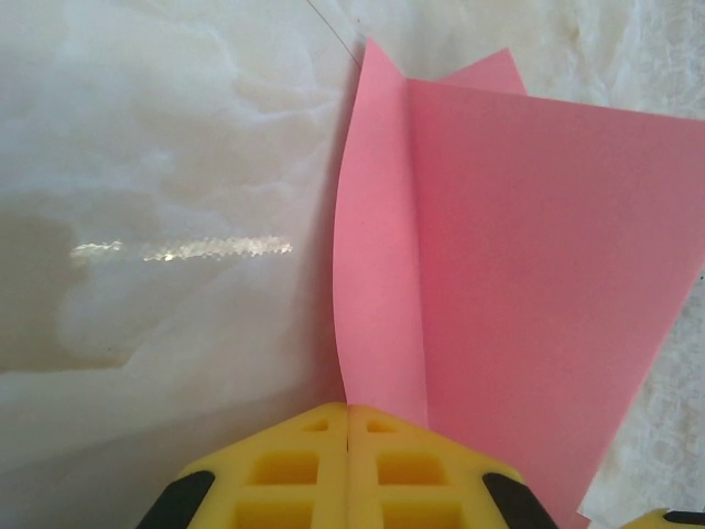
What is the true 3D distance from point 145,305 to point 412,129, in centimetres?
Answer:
7.7
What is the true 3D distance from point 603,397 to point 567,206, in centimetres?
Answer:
4.4
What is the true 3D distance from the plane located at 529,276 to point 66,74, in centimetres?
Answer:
9.6
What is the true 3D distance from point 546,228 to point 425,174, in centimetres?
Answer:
3.3
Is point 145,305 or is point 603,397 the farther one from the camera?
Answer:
point 603,397
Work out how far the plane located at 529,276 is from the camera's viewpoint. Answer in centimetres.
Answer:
9.8
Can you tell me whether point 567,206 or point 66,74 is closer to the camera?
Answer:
point 66,74
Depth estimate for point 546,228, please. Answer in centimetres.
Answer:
9.4
